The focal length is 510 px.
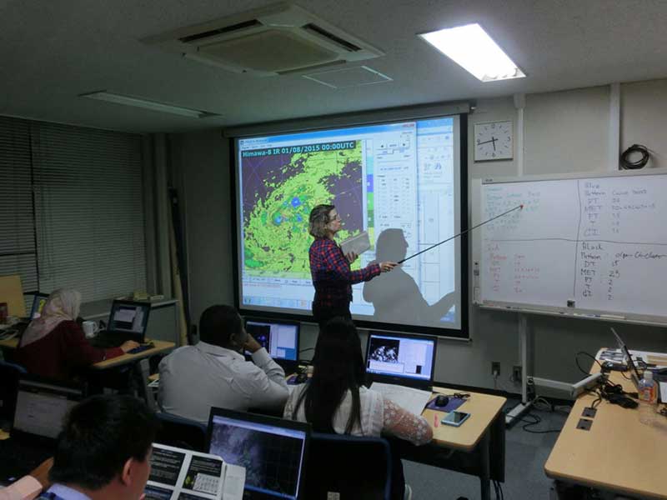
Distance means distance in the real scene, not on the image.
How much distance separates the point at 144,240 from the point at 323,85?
3408mm

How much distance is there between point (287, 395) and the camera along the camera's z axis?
230 cm

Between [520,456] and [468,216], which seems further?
[468,216]

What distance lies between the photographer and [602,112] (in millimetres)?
3850

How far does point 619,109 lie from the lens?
3.78 metres

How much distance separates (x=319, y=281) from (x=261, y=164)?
1.97 m

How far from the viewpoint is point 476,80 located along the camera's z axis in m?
3.61

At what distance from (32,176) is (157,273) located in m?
1.71

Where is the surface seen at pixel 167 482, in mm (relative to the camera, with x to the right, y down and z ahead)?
(-467, 652, 1436)

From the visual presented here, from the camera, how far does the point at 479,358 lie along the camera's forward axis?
14.6 ft

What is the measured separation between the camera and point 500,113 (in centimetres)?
421

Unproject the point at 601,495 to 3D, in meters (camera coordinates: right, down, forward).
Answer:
(1.09, 0.99, 2.07)

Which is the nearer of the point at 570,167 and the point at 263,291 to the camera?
the point at 570,167

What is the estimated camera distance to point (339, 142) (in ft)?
15.9

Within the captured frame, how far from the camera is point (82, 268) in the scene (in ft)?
17.9

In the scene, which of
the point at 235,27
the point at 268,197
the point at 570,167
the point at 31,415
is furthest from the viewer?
the point at 268,197

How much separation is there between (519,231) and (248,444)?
9.75 ft

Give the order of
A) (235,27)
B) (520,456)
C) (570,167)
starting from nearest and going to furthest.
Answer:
(235,27), (520,456), (570,167)

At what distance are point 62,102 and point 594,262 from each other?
4.29 metres

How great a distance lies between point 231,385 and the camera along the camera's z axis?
2.16 m

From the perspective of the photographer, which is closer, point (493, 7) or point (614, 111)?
point (493, 7)

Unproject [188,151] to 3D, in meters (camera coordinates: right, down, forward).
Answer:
(-1.69, -1.15, 5.95)

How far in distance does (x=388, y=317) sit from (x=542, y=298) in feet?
4.66
